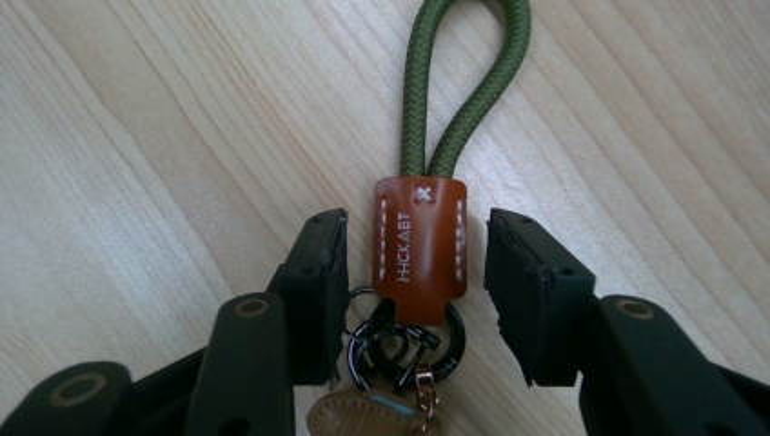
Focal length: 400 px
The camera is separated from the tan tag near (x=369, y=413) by 10.2 centimeters.
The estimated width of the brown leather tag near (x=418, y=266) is 2.4 centimeters.
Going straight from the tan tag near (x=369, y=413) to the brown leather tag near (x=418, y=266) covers 4.0 centimeters.
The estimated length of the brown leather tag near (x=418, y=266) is 3.9 centimeters.
